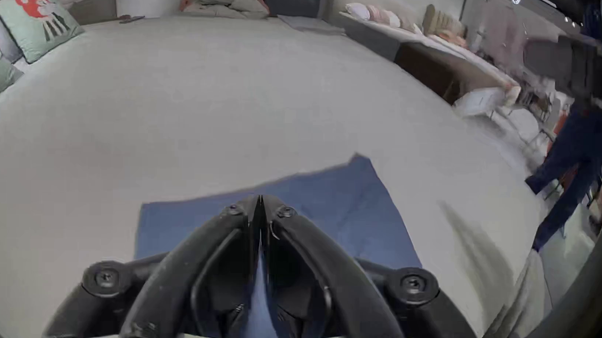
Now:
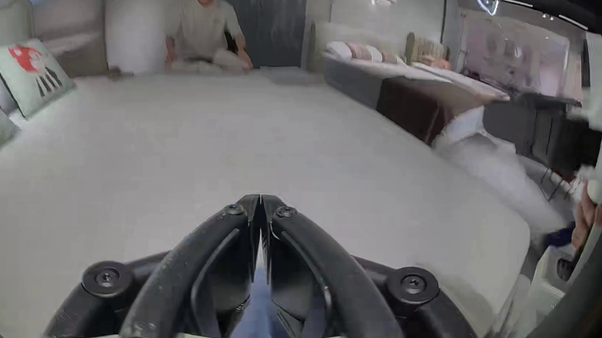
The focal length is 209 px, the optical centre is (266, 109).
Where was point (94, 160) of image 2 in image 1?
[101, 88]
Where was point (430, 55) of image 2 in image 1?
[448, 30]
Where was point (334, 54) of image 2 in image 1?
[352, 14]
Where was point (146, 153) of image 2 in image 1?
[159, 80]
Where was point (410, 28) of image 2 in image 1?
[431, 0]
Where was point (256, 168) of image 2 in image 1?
[280, 97]
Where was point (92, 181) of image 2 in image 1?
[97, 108]
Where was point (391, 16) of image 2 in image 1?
out of view
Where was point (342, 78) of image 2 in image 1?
[358, 39]
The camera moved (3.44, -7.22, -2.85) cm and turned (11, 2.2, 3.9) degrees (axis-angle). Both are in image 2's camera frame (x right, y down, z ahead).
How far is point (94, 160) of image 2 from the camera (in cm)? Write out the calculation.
Same point in image 1: (101, 88)
Lens distortion: too large to triangulate
Estimated depth ~ 37.3 cm
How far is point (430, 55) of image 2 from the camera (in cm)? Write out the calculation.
Same point in image 1: (448, 30)
Lens distortion: too large to triangulate
Estimated depth ~ 367.5 cm
